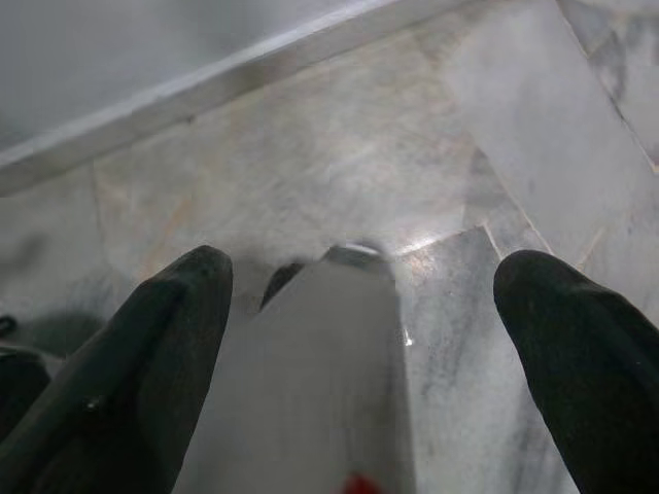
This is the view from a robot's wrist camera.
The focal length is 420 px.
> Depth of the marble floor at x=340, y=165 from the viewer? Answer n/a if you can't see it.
about 64.1 cm
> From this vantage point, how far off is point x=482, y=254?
about 62.1 cm
